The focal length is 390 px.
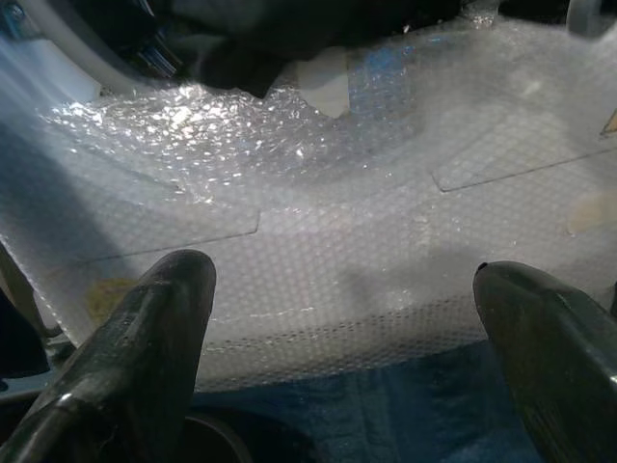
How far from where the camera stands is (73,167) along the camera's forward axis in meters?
0.269

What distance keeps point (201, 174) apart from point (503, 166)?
22.4cm

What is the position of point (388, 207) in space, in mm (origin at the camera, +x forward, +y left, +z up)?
(293, -56, 18)

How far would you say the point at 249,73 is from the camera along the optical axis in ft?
0.803

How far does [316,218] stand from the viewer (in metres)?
0.292

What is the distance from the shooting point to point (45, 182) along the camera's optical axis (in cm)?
27.2

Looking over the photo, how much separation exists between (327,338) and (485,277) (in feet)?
0.879

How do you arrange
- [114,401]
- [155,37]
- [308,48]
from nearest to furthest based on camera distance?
1. [114,401]
2. [308,48]
3. [155,37]

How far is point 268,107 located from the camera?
0.261 metres

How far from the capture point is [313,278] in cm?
31.5

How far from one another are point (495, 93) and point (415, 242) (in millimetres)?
121

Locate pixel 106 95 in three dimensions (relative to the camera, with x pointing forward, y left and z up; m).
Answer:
(0.265, 0.142, 0.094)

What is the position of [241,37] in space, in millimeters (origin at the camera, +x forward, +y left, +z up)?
(210, 39, 106)

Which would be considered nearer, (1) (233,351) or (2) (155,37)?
(2) (155,37)

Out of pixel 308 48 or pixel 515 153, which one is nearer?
pixel 308 48

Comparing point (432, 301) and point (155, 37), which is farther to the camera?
point (432, 301)

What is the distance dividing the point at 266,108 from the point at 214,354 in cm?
22.3

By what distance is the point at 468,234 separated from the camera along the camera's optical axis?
1.025 ft

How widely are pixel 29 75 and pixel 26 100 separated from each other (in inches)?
0.68

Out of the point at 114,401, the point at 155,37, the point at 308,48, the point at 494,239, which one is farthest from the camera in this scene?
the point at 494,239

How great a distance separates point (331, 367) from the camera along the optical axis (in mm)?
372

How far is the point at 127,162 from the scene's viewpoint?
0.892 feet

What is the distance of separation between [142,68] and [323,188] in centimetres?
15.1
